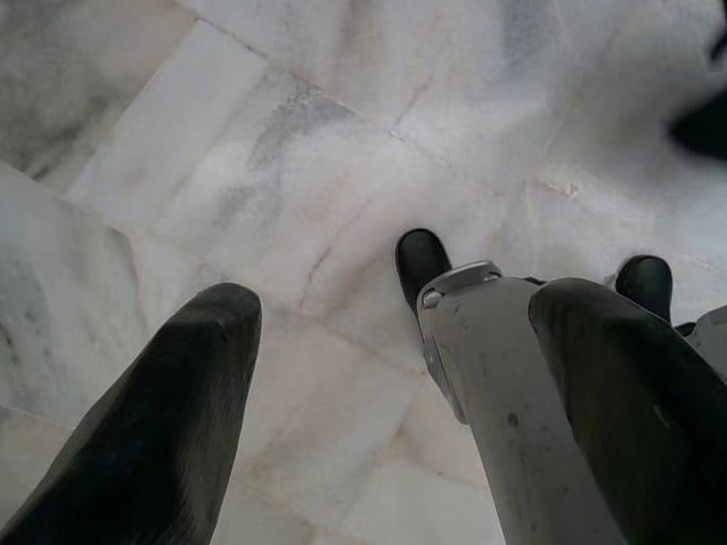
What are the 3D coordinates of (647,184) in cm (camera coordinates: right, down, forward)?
(38.3, -11.9, 62.2)

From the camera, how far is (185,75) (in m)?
0.63

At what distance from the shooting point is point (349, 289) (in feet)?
2.13

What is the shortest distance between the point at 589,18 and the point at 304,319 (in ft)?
1.82

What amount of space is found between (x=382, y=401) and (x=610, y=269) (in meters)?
0.36

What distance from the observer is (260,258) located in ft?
2.14

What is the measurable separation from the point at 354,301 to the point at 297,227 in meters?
0.13

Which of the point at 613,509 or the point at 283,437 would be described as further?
the point at 283,437

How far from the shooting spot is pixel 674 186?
620 millimetres

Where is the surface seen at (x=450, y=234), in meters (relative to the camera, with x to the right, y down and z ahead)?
(0.119, -0.052, 0.633)

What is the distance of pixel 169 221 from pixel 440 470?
522 millimetres

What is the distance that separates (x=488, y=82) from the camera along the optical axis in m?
0.62

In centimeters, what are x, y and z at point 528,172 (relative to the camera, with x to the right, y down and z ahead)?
(22.2, -13.4, 62.6)

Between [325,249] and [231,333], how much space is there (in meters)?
0.57

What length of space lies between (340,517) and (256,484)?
132 mm

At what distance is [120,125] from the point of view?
64.5 centimetres

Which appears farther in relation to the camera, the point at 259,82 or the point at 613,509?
the point at 259,82

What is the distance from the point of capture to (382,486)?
26.58 inches

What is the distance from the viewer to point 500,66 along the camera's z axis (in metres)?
0.62

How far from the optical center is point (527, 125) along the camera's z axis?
623 mm
